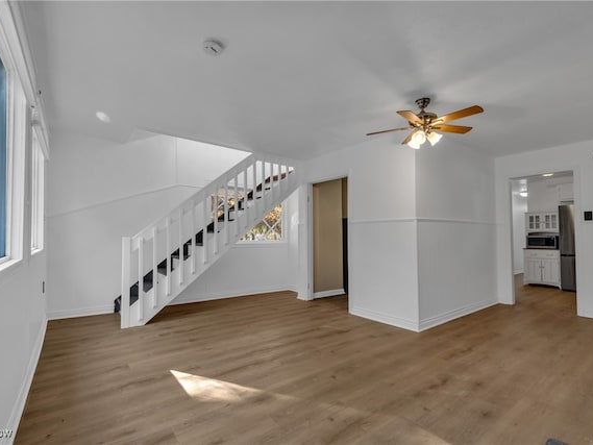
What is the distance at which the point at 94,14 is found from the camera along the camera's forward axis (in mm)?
1704

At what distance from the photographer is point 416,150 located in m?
3.65

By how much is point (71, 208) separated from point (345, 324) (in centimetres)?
396

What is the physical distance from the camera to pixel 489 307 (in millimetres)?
4600

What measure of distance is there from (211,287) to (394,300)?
3037mm

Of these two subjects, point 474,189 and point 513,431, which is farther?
point 474,189

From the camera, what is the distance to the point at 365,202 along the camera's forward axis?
13.6 ft

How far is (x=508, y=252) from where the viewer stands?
4.83 meters

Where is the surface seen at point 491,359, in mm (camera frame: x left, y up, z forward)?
(-1743, -1225, 2737)

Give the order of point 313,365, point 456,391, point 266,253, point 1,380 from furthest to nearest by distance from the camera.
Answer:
point 266,253 > point 313,365 > point 456,391 > point 1,380

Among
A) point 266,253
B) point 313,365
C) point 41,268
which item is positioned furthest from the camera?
point 266,253

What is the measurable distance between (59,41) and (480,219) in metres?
5.31

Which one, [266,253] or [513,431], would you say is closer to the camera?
[513,431]

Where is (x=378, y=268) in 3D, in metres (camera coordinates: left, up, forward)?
(-1.08, -0.61, 3.99)

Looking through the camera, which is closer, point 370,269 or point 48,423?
point 48,423

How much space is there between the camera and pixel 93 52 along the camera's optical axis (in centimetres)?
207

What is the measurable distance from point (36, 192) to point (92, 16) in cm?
236

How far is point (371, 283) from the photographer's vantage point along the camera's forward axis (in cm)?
406

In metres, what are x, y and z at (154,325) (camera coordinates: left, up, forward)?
(1.74, -1.27, 3.61)

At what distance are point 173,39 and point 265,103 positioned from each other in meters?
1.11

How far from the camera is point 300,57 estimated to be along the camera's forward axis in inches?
84.4

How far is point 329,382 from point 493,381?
4.08ft

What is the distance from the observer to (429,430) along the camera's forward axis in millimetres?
1746
